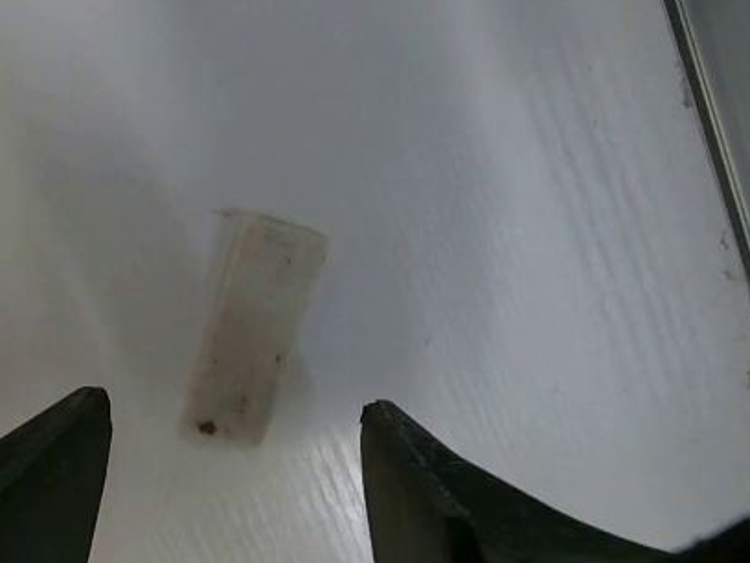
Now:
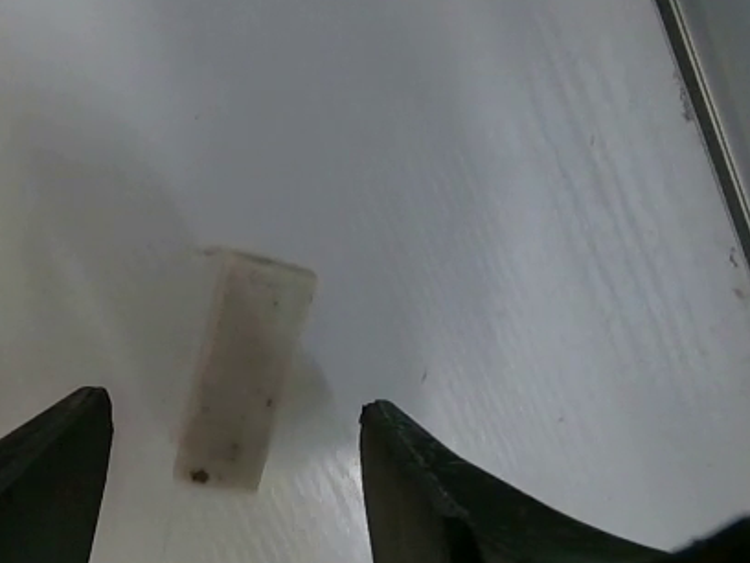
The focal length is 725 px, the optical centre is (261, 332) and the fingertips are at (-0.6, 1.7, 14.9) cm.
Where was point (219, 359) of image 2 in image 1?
[231, 314]
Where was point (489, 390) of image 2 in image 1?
[488, 359]
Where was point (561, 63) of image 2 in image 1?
[569, 48]
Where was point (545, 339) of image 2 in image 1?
[542, 311]
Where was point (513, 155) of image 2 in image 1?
[519, 133]
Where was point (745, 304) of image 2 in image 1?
[734, 286]
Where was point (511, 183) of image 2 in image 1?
[517, 159]
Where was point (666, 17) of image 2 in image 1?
[670, 8]
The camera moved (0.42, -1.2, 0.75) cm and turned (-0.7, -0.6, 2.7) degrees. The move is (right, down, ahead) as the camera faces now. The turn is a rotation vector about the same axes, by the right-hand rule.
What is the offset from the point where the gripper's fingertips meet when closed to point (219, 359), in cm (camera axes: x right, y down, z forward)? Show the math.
Match in image 1: (231, 314)
Lens distortion: small
Corrected for the turn = (231, 314) rotated by (0.7, 0.6, -2.7) degrees = (238, 306)
Shift in y = 306 - 359 = -53 px
Pixels from centre = 306 - 332 = -26 px
Depth = (focal length * move down - pixels from centre * move ahead) / shift = (725 * (-1.2) - (-26) * 0.75) / (-53) = (-870 - (-19.5)) / (-53) = -850.5 / (-53) = 16.0 cm
Right of the camera = (x - centre x) * depth / focal length = (219 - 261) * 16.0 / 725 = -0.9 cm
Down from the camera = (y - centre y) * depth / focal length = (359 - 332) * 16.0 / 725 = 0.6 cm
Offset = (right, down, depth) - fingertips = (-0.9, 0.6, 16.0) - (-0.6, 1.7, 14.9) = (-0.3, -1.1, 1.1) cm
Would closing now pinch that exact spot? maybe
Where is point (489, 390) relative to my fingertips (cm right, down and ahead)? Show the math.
Match in image 1: (488, 359)
Lens distortion: small
Corrected for the turn = (488, 359) rotated by (0.7, 0.6, -2.7) degrees = (497, 339)
Shift in y = 339 - 390 = -51 px
Pixels from centre = 339 - 332 = 7 px
Depth = (focal length * move down - pixels from centre * move ahead) / shift = (725 * (-1.2) - 7 * 0.75) / (-51) = (-870 - 5.25) / (-51) = -875.25 / (-51) = 17.2 cm
Right of the camera = (x - centre x) * depth / focal length = (489 - 261) * 17.2 / 725 = 5.4 cm
Down from the camera = (y - centre y) * depth / focal length = (390 - 332) * 17.2 / 725 = 1.4 cm
Offset = (right, down, depth) - fingertips = (5.4, 1.4, 17.2) - (-0.6, 1.7, 14.9) = (6.0, -0.3, 2.3) cm
Would closing now pinch that exact spot? no
